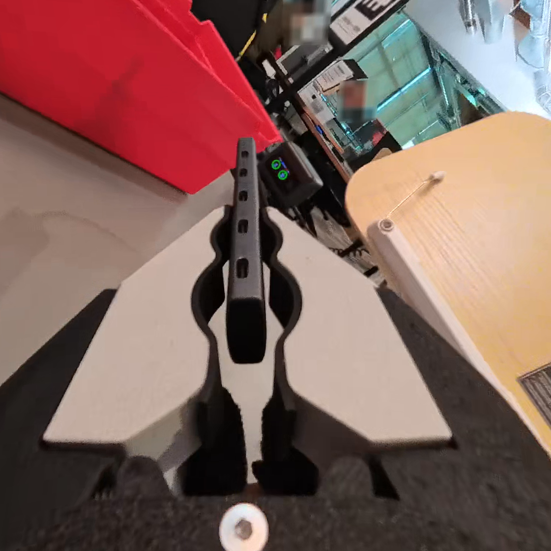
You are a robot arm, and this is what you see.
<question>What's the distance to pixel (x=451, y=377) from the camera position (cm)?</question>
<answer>7.7</answer>
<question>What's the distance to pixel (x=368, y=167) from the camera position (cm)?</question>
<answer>39.6</answer>
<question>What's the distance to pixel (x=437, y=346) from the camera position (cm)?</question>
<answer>8.3</answer>
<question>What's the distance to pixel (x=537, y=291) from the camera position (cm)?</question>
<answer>34.6</answer>
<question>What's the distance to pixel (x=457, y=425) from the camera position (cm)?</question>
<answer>6.9</answer>
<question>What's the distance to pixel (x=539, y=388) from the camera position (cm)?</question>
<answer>31.7</answer>
